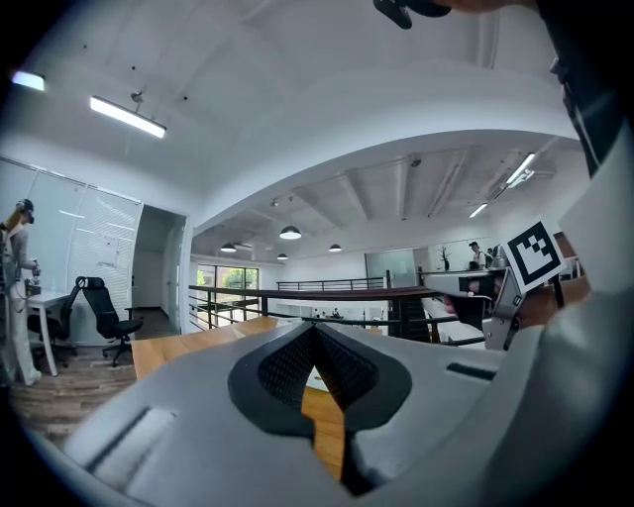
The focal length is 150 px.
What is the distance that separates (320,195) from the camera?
449.3 centimetres

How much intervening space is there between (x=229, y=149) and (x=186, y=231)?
1.824 metres

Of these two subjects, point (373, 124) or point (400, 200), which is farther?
point (400, 200)

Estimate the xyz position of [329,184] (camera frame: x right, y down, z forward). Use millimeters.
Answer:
(397, -1862, 3975)

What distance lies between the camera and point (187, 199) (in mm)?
2378

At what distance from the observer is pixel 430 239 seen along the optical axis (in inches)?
230.13

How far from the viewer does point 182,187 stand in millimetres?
2271

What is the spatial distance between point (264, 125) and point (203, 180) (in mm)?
1854

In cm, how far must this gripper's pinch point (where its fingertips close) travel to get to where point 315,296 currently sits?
112.0

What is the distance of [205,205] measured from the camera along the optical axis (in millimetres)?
2517

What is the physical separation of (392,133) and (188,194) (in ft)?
11.527

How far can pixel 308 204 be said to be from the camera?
4.761 m

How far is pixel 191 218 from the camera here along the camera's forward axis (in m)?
2.453

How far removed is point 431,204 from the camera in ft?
15.850

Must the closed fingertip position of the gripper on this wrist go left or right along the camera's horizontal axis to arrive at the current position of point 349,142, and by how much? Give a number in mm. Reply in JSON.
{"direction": "right", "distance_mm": 307}

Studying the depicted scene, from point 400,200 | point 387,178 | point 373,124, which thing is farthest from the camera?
point 400,200

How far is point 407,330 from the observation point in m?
0.793

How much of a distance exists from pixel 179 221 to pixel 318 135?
313.3cm

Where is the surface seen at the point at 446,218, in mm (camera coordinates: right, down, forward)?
(6034, -1502, 5506)

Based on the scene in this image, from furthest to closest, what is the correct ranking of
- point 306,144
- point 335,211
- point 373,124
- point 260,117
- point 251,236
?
point 251,236 → point 335,211 → point 260,117 → point 306,144 → point 373,124

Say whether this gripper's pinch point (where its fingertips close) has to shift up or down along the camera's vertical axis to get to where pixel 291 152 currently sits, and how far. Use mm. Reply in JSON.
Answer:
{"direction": "up", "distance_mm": 1189}

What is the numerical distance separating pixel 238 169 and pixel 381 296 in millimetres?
2634

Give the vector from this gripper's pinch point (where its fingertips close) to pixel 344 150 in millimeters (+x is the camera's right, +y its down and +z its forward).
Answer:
(257, -976, 1089)

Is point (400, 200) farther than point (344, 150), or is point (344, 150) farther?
point (400, 200)

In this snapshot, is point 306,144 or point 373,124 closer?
point 373,124

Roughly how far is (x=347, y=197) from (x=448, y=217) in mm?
5155

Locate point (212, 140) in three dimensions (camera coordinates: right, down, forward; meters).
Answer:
(-1.932, -2.090, 2.093)
